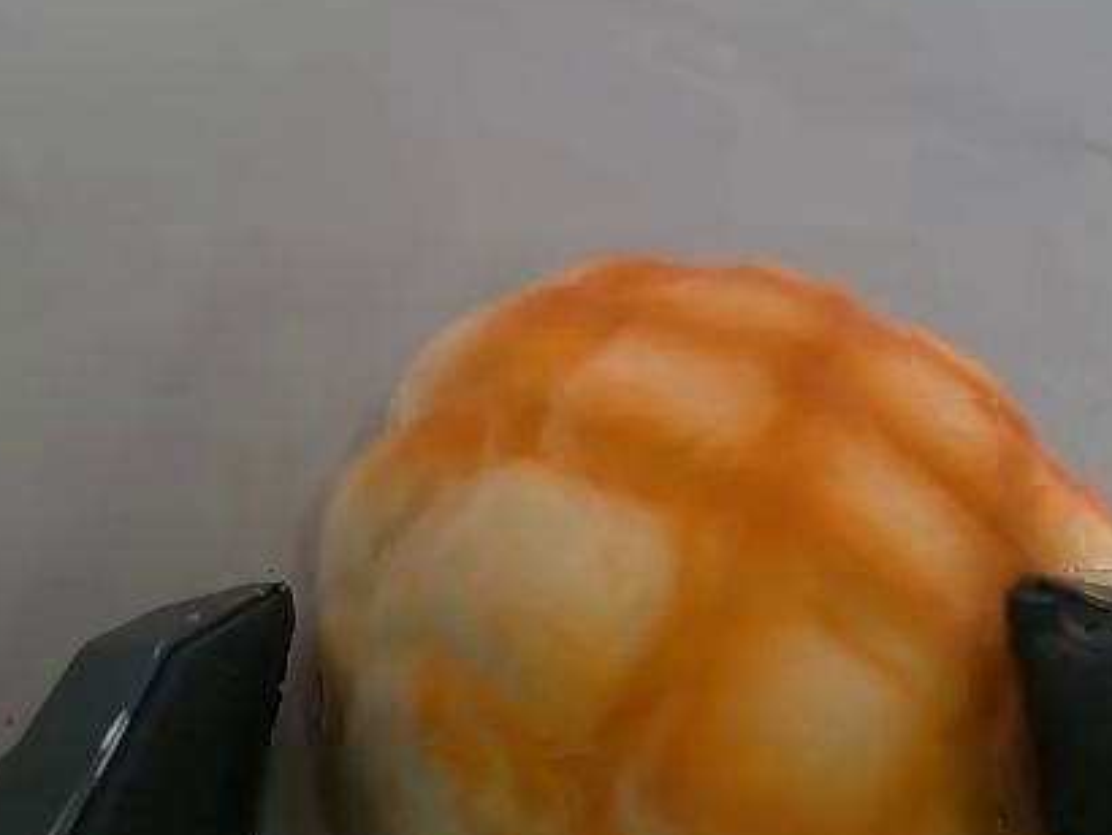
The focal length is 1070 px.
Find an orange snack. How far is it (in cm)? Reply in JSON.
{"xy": [717, 668], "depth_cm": 7.4}
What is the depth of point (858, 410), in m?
0.091
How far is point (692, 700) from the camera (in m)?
0.073
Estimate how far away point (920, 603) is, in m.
0.084
